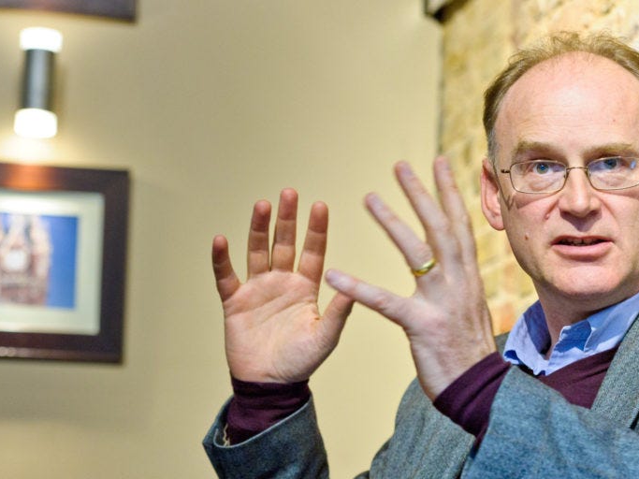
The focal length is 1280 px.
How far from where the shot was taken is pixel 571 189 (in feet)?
6.59

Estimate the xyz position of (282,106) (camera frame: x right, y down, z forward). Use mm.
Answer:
(-131, -468, 4501)

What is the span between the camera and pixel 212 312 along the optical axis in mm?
4337

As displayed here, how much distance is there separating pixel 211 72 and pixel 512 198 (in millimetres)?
2520

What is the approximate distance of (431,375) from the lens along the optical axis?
1.43 metres

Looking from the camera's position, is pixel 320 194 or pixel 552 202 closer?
pixel 552 202

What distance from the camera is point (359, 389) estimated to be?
172 inches

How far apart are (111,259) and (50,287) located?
0.71 ft

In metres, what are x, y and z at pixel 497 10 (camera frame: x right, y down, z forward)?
(0.58, -0.75, 4.19)

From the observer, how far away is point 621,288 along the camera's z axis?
2016 millimetres

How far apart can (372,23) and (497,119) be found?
2.43 m

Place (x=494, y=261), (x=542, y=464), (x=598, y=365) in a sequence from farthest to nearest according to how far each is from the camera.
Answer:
(x=494, y=261), (x=598, y=365), (x=542, y=464)

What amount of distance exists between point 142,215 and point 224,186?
294mm

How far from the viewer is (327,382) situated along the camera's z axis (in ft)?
14.3

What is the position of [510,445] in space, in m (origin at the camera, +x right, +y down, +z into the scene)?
(0.21, 0.23, 1.41)

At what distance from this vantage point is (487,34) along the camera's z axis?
4243 mm

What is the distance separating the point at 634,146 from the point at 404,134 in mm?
2532

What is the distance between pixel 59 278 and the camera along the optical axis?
428cm

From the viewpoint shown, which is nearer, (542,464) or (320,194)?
(542,464)

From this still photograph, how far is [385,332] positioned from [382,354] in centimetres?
8

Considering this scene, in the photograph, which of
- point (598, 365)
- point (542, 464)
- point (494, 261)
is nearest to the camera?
point (542, 464)

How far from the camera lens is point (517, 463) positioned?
4.65 feet

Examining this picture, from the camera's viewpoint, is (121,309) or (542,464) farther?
(121,309)
